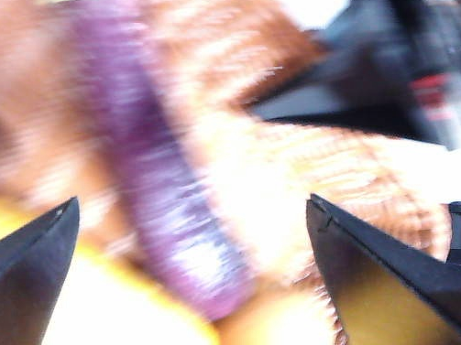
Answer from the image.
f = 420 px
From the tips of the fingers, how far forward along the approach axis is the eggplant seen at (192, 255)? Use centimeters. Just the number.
2.9
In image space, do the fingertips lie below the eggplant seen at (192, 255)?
no
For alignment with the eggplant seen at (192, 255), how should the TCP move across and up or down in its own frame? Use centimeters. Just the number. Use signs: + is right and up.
(-0.1, -4.0)
